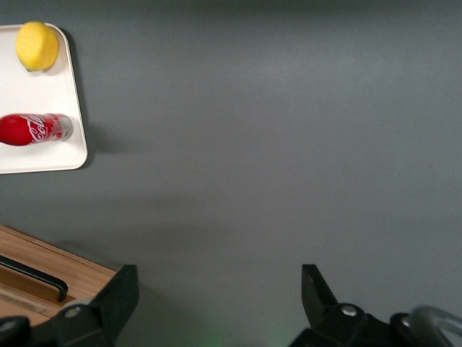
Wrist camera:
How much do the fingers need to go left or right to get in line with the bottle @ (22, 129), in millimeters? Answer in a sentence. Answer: I need to move sideways to line up with the bottle @ (22, 129), and the move is 308 mm to the left.
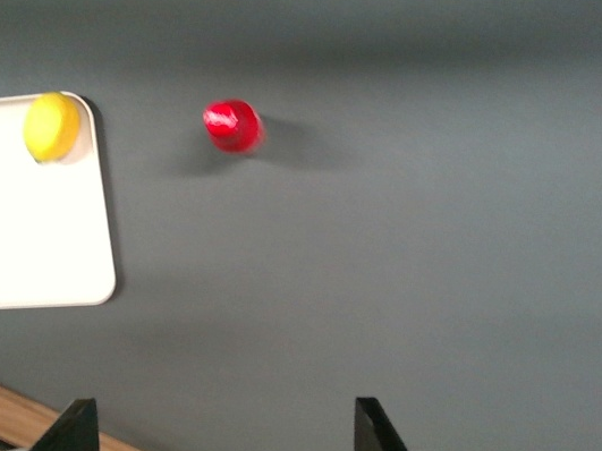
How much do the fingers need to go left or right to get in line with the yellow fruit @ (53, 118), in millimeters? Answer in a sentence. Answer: I need to move sideways to line up with the yellow fruit @ (53, 118), and the move is 210 mm to the left.
